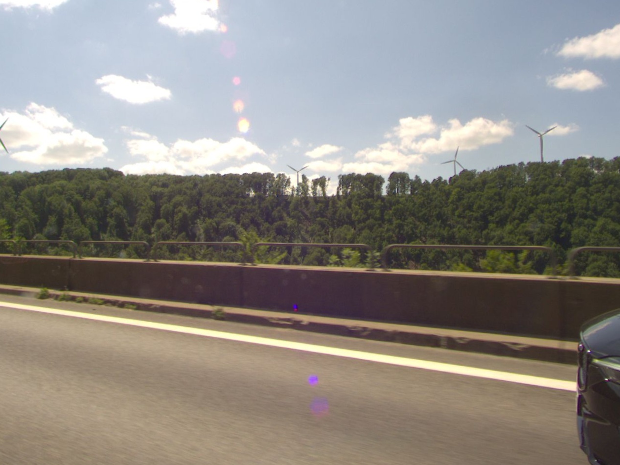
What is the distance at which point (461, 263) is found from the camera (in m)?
14.7

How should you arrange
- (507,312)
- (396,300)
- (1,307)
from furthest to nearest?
(1,307) → (396,300) → (507,312)

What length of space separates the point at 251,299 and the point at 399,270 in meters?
2.63

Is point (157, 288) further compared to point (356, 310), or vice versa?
point (157, 288)

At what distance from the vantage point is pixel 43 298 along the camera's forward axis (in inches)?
405

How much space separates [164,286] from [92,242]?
270cm

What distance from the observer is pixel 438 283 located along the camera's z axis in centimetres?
705

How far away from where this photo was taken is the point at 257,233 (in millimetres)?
16563

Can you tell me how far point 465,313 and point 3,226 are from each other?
2765 centimetres

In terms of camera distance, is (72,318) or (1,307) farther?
(1,307)

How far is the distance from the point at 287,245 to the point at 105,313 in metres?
3.57

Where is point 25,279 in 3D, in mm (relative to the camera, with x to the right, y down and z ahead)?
(-7311, 1174, 11810)

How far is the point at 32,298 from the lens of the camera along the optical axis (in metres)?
10.2

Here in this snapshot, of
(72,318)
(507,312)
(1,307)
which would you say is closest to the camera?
(507,312)

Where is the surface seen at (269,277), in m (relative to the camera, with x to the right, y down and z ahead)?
(-0.71, 0.76, 8.38)

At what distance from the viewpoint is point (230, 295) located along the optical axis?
28.7 ft

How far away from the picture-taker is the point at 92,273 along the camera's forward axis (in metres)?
10.6

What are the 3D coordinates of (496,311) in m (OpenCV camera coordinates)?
(2.49, 1.02, 6.69)

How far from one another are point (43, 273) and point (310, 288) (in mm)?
7443

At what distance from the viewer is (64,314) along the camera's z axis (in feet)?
27.6

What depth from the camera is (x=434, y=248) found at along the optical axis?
7.31 metres

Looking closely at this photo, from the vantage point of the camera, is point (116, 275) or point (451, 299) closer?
point (451, 299)

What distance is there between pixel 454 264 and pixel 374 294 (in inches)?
267
